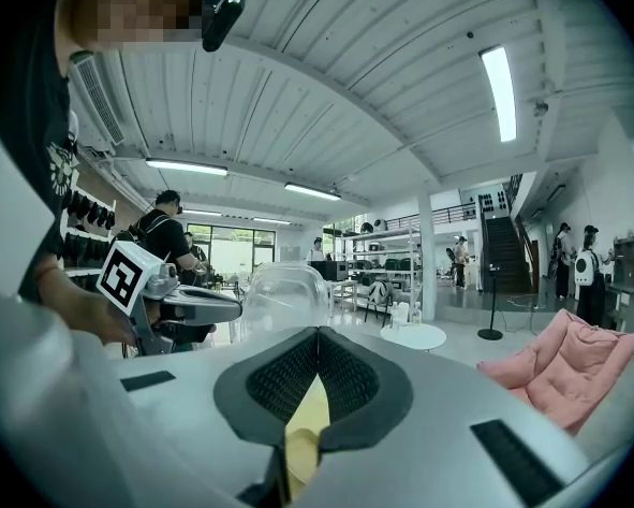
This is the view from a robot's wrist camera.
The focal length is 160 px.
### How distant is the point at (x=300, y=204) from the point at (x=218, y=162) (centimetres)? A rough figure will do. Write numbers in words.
two hundred seventy-five centimetres

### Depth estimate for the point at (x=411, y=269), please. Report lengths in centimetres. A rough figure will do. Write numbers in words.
two hundred seventy-eight centimetres

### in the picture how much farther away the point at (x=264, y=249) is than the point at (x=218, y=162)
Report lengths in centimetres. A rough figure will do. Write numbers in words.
three hundred twenty centimetres

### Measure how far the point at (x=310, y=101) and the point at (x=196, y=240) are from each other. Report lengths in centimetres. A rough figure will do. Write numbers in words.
five hundred forty-three centimetres

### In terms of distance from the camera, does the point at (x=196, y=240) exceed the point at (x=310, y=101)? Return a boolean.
true

